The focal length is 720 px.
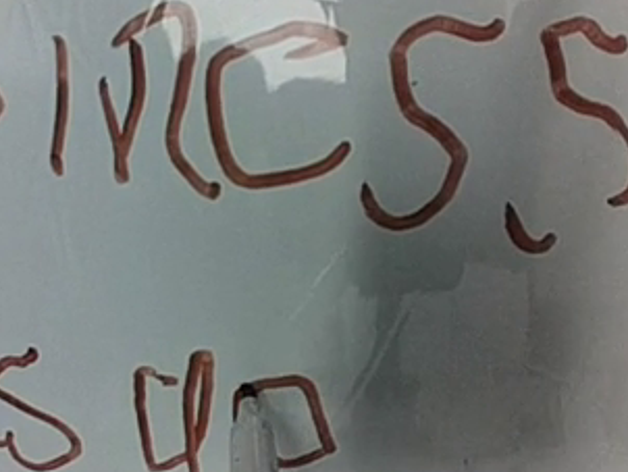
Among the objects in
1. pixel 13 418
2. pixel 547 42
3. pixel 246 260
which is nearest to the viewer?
pixel 547 42

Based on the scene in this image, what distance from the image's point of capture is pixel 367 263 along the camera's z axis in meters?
0.138

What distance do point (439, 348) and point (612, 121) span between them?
0.185 feet

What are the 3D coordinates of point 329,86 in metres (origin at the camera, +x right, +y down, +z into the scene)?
(0.003, -0.027, 0.125)

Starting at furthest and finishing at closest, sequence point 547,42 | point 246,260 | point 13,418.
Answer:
point 13,418
point 246,260
point 547,42

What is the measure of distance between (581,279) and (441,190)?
1.33 inches

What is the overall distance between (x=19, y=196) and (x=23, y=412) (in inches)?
2.28

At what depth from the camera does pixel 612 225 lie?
0.424ft

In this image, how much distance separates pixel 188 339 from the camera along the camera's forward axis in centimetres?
14.9

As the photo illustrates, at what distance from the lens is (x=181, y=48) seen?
0.125 meters

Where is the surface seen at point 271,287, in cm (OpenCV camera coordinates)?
(-0.8, 1.0, 14.2)

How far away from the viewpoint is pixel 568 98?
12.1 cm

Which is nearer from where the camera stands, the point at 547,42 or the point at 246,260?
the point at 547,42

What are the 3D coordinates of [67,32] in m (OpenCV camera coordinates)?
(-0.046, -0.039, 0.126)

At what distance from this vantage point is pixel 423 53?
121 mm

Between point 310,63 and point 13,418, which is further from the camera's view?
point 13,418

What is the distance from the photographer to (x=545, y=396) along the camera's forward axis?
145mm

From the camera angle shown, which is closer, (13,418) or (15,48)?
(15,48)

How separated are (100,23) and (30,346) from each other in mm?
77

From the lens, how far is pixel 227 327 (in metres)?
0.147

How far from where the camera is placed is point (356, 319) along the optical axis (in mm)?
143

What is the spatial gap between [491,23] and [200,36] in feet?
0.169
